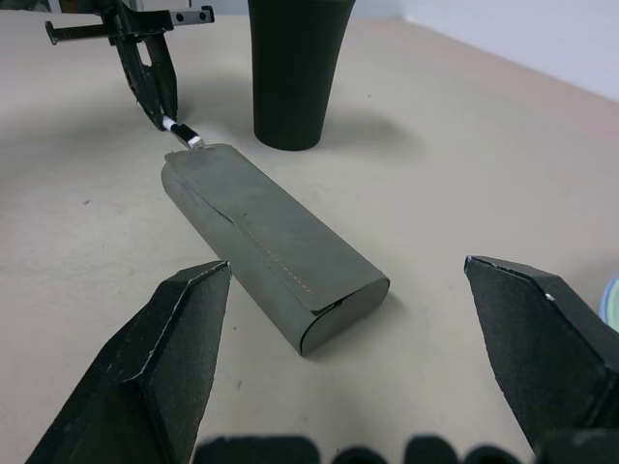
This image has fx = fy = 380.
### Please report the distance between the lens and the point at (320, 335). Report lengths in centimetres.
16.3

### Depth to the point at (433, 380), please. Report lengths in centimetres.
16.5

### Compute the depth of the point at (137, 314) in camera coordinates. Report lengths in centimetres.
7.6

